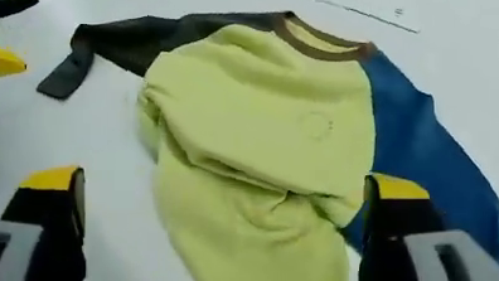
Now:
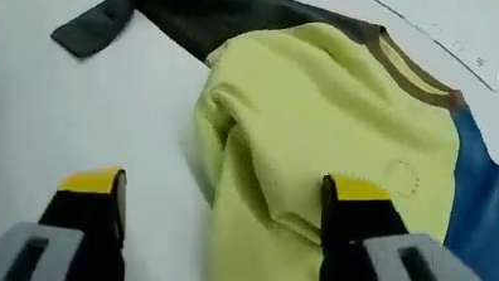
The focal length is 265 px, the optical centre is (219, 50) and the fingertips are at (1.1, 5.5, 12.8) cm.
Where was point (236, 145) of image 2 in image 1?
[164, 124]
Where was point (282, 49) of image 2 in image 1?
[199, 54]
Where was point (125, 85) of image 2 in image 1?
[95, 109]
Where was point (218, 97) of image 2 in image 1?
[148, 95]
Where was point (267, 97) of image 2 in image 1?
[186, 89]
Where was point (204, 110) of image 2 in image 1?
[141, 106]
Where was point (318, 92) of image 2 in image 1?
[227, 77]
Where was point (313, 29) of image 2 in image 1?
[225, 32]
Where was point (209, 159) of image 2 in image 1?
[151, 137]
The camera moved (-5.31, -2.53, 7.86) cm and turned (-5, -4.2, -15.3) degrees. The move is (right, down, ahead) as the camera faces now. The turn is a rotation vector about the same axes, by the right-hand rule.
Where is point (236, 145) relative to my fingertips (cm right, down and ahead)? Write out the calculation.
Match in image 1: (164, 124)
Lens distortion: small
Corrected for the turn = (164, 124) rotated by (5, 4.2, 15.3) degrees = (171, 85)
Shift in x = 171 − 236 = -65 px
Pixels from centre = 171 − 219 = -48 px
Depth = (focal length × move right − pixels from centre × move ahead) ÷ shift = (265 × (-5.31) − (-48) × 7.86) ÷ (-65) = (-1407.15 − (-377.28)) ÷ (-65) = -1029.87 ÷ (-65) = 15.8 cm
Right of the camera ≈ 1.1 cm
Down from the camera ≈ 5.9 cm
Offset = (right, down, depth) − fingertips = (1.1, 5.9, 15.8) − (1.1, 5.5, 12.8) = (0.0, 0.4, 3.0) cm
Between the fingers? no
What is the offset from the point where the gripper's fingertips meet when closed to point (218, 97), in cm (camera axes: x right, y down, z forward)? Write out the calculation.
Match in image 1: (148, 95)
Lens distortion: too large to triangulate
Depth by eye ≈ 17.2 cm
Right of the camera = (x − centre x) × depth ÷ focal length = (218 − 219) × 17.2 ÷ 265 = -0.1 cm
Down from the camera = (y − centre y) × depth ÷ focal length = (97 − 50) × 17.2 ÷ 265 = 3.1 cm
Offset = (right, down, depth) − fingertips = (-0.1, 3.1, 17.2) − (1.1, 5.5, 12.8) = (-1.2, -2.4, 4.4) cm
Between the fingers? no
